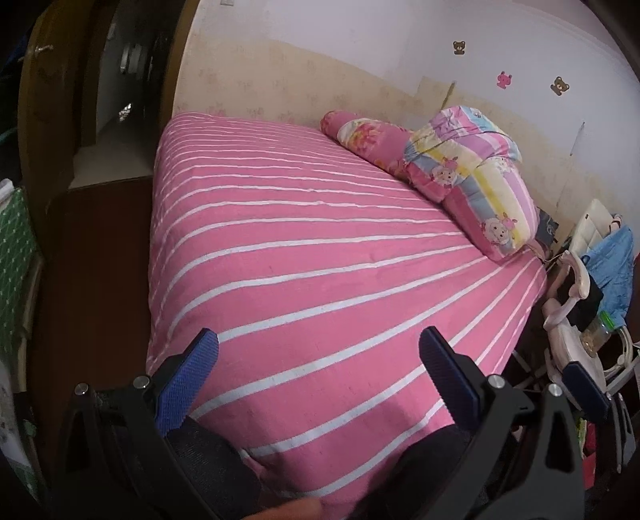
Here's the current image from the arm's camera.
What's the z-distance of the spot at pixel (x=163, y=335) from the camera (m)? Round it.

0.30 metres

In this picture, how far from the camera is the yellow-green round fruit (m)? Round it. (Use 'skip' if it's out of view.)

skip

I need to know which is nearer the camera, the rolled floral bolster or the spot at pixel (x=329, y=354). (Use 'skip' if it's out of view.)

the spot at pixel (x=329, y=354)

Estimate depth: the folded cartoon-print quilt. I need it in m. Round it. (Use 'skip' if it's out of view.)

0.69 metres

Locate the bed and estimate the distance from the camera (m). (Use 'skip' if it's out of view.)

(x=320, y=248), 0.42 metres

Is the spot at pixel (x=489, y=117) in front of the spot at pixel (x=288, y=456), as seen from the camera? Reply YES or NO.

NO

